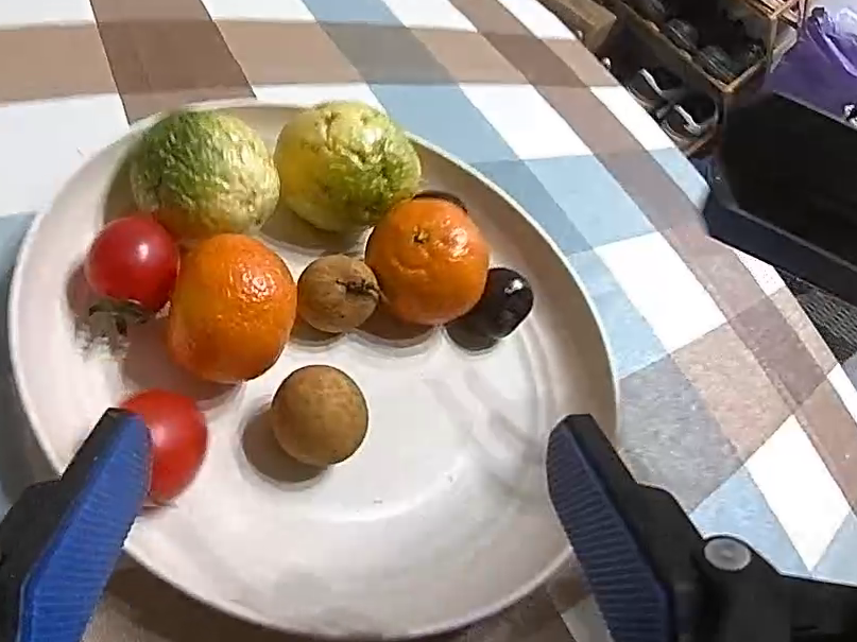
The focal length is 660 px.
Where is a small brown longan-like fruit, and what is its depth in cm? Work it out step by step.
Location: (321, 416)
Endpoints: (319, 365), (319, 466)
Size in the image = 466 - 365 = 101 px
Actual size: about 2.8 cm
Depth = focal length * actual size / size in the image = 660 * 2.8 / 101 = 18.3 cm
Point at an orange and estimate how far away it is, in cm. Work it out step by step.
Location: (233, 301)
Endpoints: (213, 381), (252, 238)
Size in the image = sqrt((252 - 213)^2 + (381 - 238)^2) = 148 px
Actual size: about 4.1 cm
Depth = focal length * actual size / size in the image = 660 * 4.1 / 148 = 18.3 cm
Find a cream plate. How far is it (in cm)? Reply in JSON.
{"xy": [432, 526], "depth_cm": 18.3}
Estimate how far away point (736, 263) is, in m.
0.356
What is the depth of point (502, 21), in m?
0.471
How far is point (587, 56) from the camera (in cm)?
48.7
